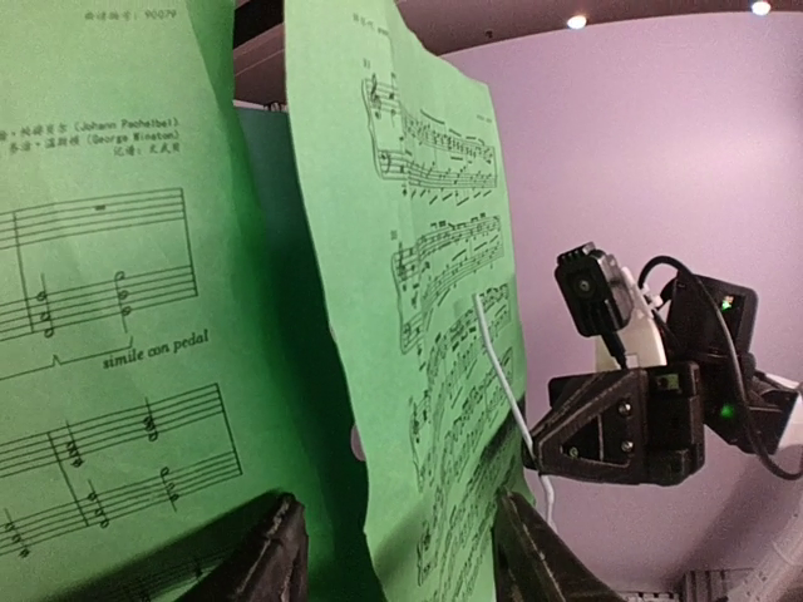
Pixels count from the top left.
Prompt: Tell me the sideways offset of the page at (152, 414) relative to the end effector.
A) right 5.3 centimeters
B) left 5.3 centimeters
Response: B

